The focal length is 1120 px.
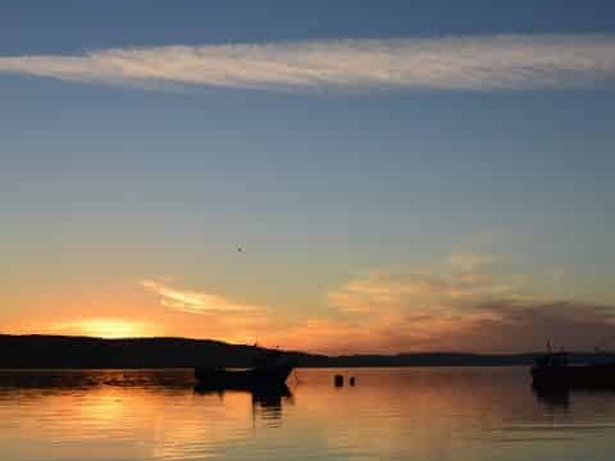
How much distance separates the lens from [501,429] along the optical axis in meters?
77.7

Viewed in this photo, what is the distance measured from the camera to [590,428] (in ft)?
251

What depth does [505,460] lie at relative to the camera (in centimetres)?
5510

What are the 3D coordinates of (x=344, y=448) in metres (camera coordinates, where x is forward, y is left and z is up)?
(64.84, -2.17, -12.44)

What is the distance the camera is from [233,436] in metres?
77.2

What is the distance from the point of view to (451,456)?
57961 mm

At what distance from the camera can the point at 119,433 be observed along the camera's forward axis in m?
77.7

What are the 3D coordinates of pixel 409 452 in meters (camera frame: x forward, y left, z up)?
(61.00, -5.56, -11.99)

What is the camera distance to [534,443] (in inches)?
2539

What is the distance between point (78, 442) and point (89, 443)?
1.25m

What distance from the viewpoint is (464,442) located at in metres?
66.6

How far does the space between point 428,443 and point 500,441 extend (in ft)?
15.0

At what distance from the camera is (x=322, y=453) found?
62.2m

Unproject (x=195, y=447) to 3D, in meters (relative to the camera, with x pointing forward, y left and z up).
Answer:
(67.70, 6.44, -12.70)
